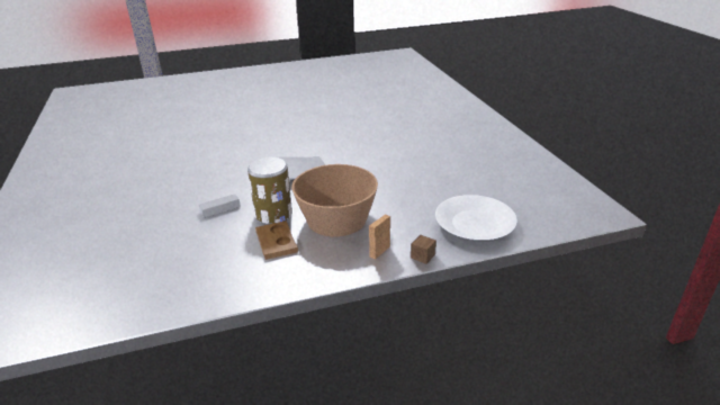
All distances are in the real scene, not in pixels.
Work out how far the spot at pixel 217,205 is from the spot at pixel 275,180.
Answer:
154 mm
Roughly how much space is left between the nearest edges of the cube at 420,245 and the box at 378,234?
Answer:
45 mm
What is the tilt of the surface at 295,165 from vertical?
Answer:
79°
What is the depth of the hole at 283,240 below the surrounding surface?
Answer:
8 mm
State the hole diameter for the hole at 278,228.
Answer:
30 mm
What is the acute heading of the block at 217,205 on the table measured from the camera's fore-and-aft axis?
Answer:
60°
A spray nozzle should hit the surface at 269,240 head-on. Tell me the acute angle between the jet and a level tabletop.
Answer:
89°
